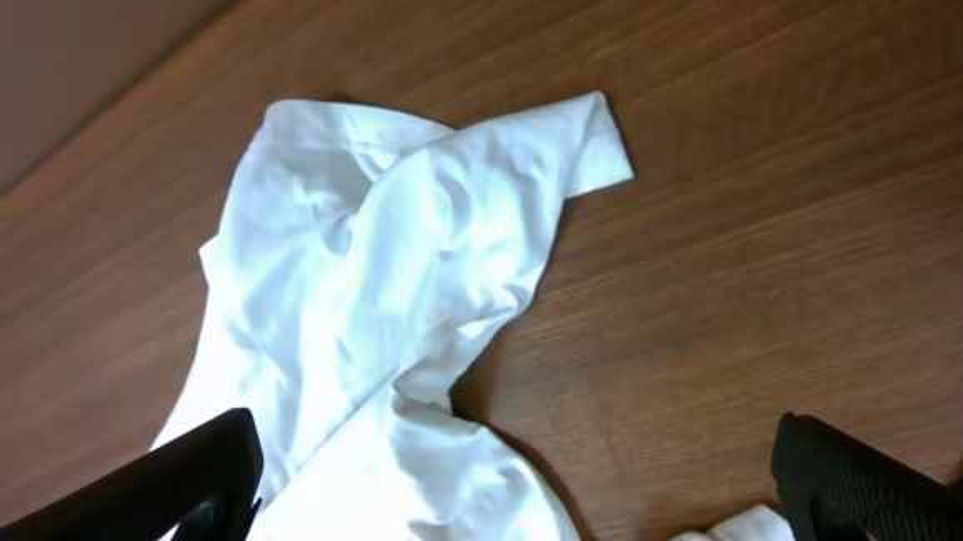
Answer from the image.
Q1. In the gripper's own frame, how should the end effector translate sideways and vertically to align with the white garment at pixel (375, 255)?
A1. 8.6 cm left, then 6.2 cm down

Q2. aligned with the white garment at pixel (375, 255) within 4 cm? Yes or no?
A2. no

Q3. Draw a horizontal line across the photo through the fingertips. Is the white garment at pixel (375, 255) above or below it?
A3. above

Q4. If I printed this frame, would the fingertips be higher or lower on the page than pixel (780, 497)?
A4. higher

